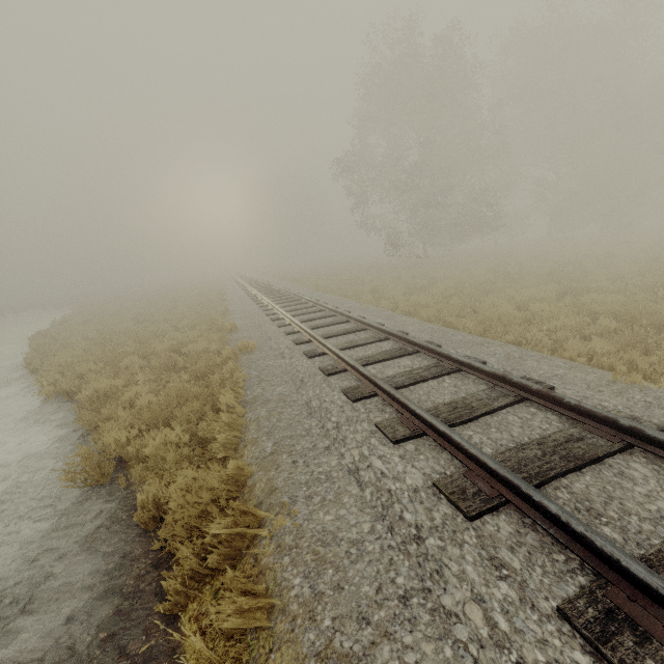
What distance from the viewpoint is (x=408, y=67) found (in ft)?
79.0

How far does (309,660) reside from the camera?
83.0 inches

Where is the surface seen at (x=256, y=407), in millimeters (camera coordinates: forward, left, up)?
(5652, 1281, -1281)

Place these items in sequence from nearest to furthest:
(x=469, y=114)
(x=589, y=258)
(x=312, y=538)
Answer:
1. (x=312, y=538)
2. (x=589, y=258)
3. (x=469, y=114)

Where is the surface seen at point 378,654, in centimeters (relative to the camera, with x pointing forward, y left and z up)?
(205, -29, -199)

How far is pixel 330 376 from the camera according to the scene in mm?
6102

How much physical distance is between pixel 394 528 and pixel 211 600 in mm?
1804

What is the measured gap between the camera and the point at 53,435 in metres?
7.01

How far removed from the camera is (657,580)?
189 cm

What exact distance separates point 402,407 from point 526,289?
969 cm

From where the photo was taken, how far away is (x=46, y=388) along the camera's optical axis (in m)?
8.90

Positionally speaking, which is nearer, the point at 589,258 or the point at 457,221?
the point at 589,258

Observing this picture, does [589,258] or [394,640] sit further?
[589,258]

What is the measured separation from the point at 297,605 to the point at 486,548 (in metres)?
1.46

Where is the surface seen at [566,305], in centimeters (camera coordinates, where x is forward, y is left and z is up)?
(934, -661, 74)

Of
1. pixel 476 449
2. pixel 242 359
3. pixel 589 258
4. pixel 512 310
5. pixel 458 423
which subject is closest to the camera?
pixel 476 449

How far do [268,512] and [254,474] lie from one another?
75 centimetres

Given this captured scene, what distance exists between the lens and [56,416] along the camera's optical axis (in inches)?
313

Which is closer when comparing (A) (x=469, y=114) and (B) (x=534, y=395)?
(B) (x=534, y=395)

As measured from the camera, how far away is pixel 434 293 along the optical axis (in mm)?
14844

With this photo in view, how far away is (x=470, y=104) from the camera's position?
88.0 feet

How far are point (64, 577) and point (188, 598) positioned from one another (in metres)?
1.65

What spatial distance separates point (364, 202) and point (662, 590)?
3077 centimetres
